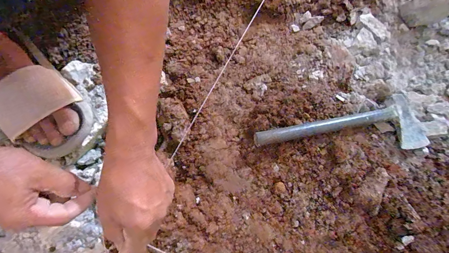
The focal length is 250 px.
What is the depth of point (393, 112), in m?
0.37
